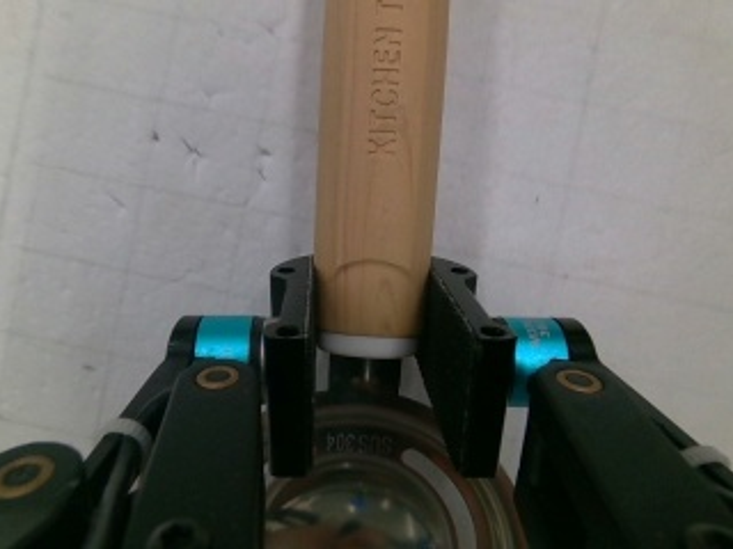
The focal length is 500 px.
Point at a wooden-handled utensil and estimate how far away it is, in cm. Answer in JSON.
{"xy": [379, 138], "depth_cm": 7.6}
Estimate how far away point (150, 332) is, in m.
0.114
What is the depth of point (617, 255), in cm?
11.4
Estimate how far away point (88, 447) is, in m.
0.114
